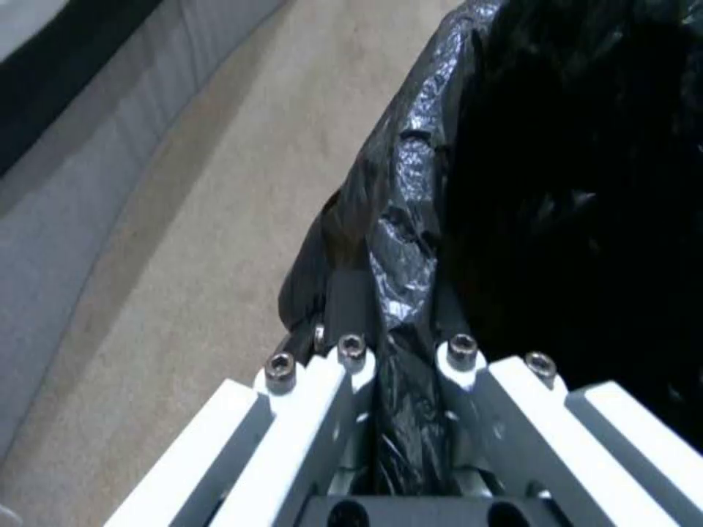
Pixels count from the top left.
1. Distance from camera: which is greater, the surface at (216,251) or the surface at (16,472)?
the surface at (216,251)
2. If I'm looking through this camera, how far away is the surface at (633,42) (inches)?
roughly 6.1 inches
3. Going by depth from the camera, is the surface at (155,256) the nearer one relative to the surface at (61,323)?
no
